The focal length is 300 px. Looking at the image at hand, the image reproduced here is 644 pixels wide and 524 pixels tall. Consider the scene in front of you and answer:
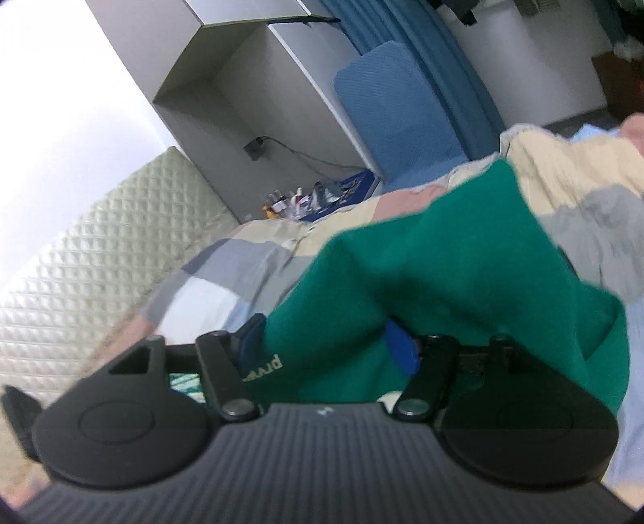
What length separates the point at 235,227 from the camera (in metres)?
1.194

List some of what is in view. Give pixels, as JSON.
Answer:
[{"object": "green garment", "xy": [443, 274]}]

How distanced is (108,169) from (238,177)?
606mm

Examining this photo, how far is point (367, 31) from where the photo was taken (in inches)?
59.58

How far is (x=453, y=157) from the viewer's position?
109.4 centimetres

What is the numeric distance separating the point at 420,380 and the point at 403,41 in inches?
77.39

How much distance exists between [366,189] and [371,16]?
1.244 metres

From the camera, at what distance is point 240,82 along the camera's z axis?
4.045 ft

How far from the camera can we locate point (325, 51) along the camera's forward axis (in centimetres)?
128.3

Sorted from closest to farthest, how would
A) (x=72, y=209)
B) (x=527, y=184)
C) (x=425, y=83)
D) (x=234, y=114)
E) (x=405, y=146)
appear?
(x=527, y=184), (x=72, y=209), (x=425, y=83), (x=405, y=146), (x=234, y=114)

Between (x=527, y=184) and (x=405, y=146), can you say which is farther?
(x=405, y=146)

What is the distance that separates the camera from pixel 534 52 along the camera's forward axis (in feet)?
3.938

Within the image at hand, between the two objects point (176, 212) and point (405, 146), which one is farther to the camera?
point (405, 146)

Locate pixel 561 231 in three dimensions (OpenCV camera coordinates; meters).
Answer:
(0.285, -0.026, 0.283)

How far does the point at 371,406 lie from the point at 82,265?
3.354 feet

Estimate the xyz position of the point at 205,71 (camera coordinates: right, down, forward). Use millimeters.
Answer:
(-569, -840, 1114)

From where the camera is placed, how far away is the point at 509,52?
4.235ft

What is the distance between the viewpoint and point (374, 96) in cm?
109.5
